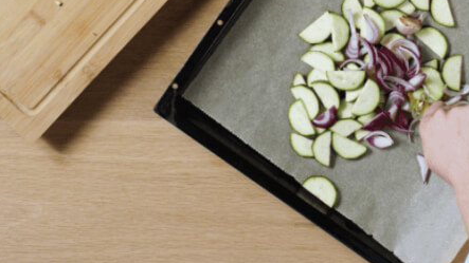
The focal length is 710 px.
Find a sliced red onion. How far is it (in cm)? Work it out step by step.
Position in the image: (354, 38)
Endpoints: (349, 10), (353, 57)
Span in the image = √((353 - 349)² + (57 - 10)²) = 47 px
True span ≈ 5.3 cm
Distance = focal length × true span / span in the image = 710 × 5.3 / 47 = 80.1 cm
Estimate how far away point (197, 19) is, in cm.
79.9
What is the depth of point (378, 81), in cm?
78.5
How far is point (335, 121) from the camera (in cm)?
79.2
